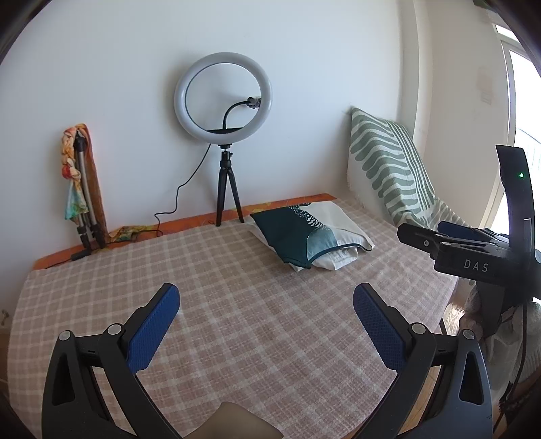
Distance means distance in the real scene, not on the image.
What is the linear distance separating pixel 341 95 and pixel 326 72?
121mm

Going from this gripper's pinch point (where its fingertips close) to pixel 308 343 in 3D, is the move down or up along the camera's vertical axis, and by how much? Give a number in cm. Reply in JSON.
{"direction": "down", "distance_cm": 14.0}

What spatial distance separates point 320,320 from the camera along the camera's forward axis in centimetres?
30.4

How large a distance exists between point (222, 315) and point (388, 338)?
0.941 feet

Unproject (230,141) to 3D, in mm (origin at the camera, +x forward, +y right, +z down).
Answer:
(483, -91, -206)

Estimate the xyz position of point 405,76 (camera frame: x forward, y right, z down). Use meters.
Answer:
(0.772, 0.807, -0.860)

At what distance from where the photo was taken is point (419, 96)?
78.4 centimetres

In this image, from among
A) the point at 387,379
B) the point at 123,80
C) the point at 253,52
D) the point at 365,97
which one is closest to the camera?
the point at 387,379

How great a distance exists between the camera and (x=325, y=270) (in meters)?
0.415

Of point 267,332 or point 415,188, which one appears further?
point 415,188

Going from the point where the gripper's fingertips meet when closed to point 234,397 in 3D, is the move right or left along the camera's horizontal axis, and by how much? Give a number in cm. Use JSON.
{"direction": "left", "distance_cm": 3.9}

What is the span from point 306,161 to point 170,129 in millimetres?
483

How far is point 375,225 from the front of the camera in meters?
0.618

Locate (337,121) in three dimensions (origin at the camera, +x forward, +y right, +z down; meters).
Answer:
(0.721, 0.283, -0.409)

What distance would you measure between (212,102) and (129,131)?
0.752ft

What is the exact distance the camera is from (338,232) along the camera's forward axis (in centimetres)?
47.0

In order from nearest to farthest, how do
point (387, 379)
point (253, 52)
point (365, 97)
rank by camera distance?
1. point (387, 379)
2. point (253, 52)
3. point (365, 97)

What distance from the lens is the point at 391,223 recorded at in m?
0.683

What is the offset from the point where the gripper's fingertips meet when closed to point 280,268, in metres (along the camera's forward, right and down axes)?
(0.285, 0.029, 0.054)

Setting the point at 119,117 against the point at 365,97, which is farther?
the point at 365,97

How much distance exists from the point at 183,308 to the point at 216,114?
471 millimetres

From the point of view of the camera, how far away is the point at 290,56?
496mm

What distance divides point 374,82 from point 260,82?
69.1 cm

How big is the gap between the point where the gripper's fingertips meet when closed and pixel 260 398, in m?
0.189

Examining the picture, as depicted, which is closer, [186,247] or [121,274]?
[121,274]

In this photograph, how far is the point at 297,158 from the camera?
708mm

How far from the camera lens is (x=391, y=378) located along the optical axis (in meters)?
0.197
